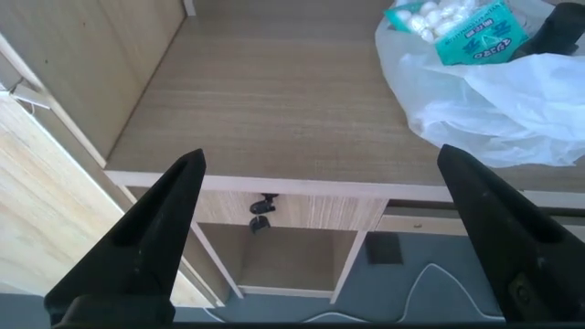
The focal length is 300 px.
Operator: Compute the depth of the spot at pixel (435,237) in camera coordinates. Give it in m.
Robot: 0.94 m
Operator: Which is closer: the spot at pixel (233,169), the spot at pixel (356,39)?
Robot: The spot at pixel (233,169)
Operator: Range to the spot at pixel (340,178) in m?
Robot: 0.29 m
Operator: In terms of distance from the camera, by what margin does the spot at pixel (467,278) exceed the spot at pixel (402,86) in m?
Robot: 0.57 m
Operator: Roughly how far is the spot at pixel (233,169) from the spot at pixel (517,273) in the actual scene in m?
Robot: 0.25 m
Operator: How far does the camera sit from the spot at pixel (517,273) in m?
Robot: 0.08 m
